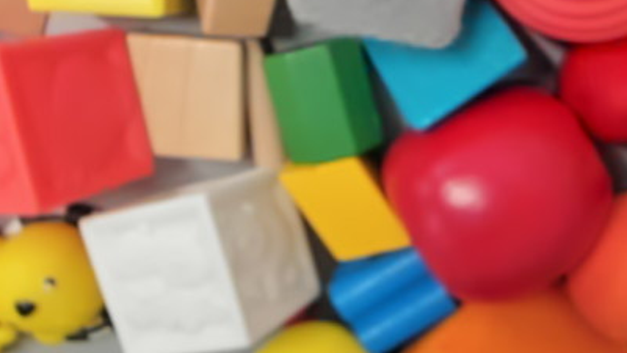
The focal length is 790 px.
* **the white embossed cube est. width:** 0.076 m.
